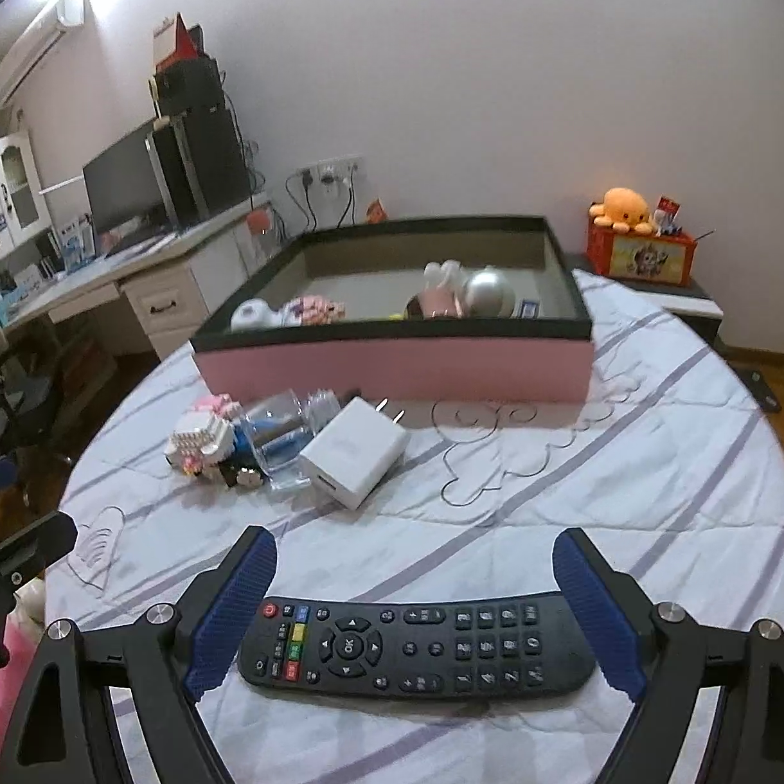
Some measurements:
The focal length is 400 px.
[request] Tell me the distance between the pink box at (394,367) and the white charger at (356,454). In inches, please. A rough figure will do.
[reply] 3 in.
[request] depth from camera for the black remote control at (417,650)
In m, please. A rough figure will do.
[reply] 0.14 m.
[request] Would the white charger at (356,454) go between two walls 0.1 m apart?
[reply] Yes.
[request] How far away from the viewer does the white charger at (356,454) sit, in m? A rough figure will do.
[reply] 0.21 m.
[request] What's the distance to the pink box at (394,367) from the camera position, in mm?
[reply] 246 mm.
